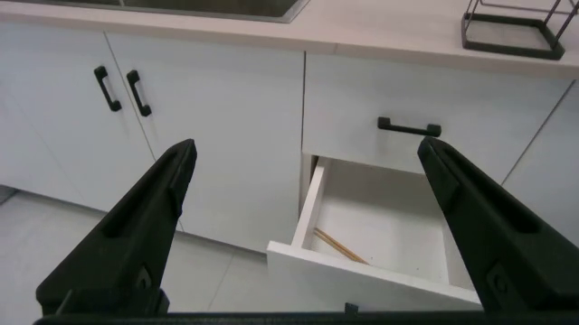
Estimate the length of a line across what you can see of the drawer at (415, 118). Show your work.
Actual size ≈ 36.7 cm
Endpoints: (305, 107), (535, 131)
Apparent size = √((535 − 305)² + (131 − 107)²) = 231 px
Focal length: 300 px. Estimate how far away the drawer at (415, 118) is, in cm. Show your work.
Distance from the camera = focal length × actual size / apparent size = 300 × 36.7 / 231 = 47.7 cm
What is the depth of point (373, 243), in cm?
65.0
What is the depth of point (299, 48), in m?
0.453
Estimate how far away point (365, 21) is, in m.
0.519
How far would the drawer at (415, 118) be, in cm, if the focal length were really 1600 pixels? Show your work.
Distance from the camera = focal length × actual size / apparent size = 1600 × 36.7 / 231 = 254.2 cm
